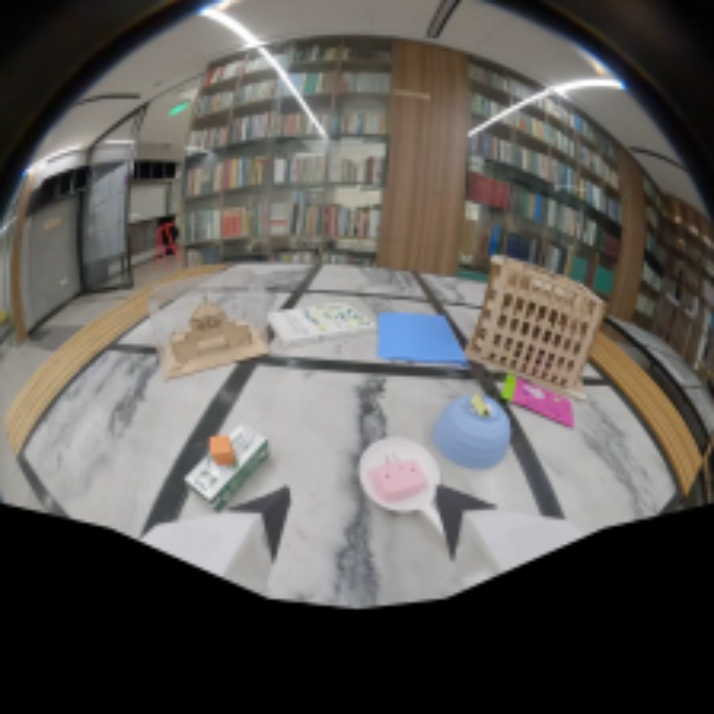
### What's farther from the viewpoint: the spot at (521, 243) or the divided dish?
Divided dish not visible.

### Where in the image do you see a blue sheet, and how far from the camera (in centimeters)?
(419, 336), 80 centimeters

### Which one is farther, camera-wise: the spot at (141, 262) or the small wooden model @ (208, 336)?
The spot at (141, 262).

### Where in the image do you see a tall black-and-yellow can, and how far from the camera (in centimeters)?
Can't see any tall black-and-yellow can.

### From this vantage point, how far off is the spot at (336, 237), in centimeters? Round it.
223 centimeters.

